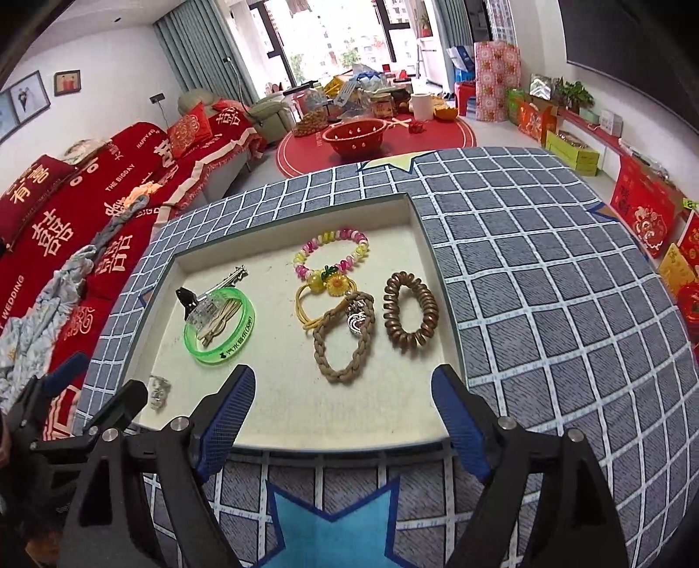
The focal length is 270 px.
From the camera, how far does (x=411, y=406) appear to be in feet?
0.507

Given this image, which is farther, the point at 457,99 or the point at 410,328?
the point at 457,99

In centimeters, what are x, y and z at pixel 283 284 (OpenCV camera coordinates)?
(-5.5, -1.3, 24.6)

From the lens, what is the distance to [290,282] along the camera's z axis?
24.5 cm

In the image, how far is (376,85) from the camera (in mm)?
903

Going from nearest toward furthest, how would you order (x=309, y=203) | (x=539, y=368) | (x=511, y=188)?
(x=539, y=368) < (x=511, y=188) < (x=309, y=203)

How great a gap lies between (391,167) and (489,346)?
11.28 inches

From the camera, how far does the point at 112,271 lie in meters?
0.721

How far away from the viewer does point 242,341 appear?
213 millimetres

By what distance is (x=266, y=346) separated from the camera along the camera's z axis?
0.684 feet

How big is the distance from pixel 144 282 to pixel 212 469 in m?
0.409

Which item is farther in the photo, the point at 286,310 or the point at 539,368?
the point at 286,310

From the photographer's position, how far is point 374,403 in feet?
0.531

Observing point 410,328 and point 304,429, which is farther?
point 410,328

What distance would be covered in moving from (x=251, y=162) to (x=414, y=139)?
70.79 inches

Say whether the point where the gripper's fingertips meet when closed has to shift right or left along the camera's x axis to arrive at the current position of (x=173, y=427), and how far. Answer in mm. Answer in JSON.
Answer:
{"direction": "left", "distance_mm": 55}

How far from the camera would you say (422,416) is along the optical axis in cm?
14.9

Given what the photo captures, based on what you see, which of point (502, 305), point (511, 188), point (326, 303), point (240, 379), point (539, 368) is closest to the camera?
point (240, 379)

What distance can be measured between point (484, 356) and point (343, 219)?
0.179m

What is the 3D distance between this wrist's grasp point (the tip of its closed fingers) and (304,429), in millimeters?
64

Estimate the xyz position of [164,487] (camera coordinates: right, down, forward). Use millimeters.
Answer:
(-45, 47, 43)

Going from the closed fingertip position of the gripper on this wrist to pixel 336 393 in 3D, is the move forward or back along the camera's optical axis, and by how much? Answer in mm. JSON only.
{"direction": "forward", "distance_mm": 43}

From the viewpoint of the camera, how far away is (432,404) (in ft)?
0.497

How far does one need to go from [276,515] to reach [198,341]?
6.82 inches

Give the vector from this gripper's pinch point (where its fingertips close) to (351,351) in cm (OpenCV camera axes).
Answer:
(0.5, 0.1, 5.9)

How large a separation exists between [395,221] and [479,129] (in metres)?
2.127

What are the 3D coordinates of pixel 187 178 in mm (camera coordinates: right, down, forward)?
(-816, -632, 1145)
